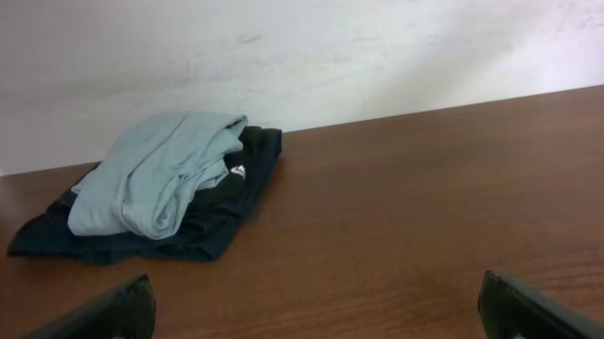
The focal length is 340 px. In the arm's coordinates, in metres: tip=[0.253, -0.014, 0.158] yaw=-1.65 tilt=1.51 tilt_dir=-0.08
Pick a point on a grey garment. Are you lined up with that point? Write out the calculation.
Grey garment: pixel (163, 163)
Where the gripper would land if lowered straight down: below the image
Offset right in the image ~ -0.190 m
Offset up in the image ~ 0.277 m
Image right, in the arm's axes = (cos(yaw), sin(yaw)) = (cos(-1.65), sin(-1.65)) = (-0.079, -0.997)
Image up, in the arm's axes = (-sin(yaw), cos(yaw)) = (0.997, -0.079)
Move = offset right * image right + offset up * image up = -0.190 * (-0.079, -0.997) + 0.277 * (0.997, -0.079) = (0.291, 0.168) m
New position = tip + move = (0.253, -0.014) + (0.291, 0.168) = (0.544, 0.154) m
Distance to move = sqrt(0.291**2 + 0.168**2) = 0.336 m
Lined up (within 0.02 m)? 0.336 >= 0.02, so no
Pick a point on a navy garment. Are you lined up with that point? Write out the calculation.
Navy garment: pixel (222, 205)
Where the gripper would land if lowered straight down: below the image
Offset right in the image ~ -0.124 m
Offset up in the image ~ 0.247 m
Image right, in the arm's axes = (cos(yaw), sin(yaw)) = (cos(-1.65), sin(-1.65)) = (-0.079, -0.997)
Image up, in the arm's axes = (-sin(yaw), cos(yaw)) = (0.997, -0.079)
Move = offset right * image right + offset up * image up = -0.124 * (-0.079, -0.997) + 0.247 * (0.997, -0.079) = (0.256, 0.104) m
New position = tip + move = (0.253, -0.014) + (0.256, 0.104) = (0.509, 0.090) m
Distance to move = sqrt(0.256**2 + 0.104**2) = 0.276 m
Lined up (within 0.02 m)? 0.276 >= 0.02, so no
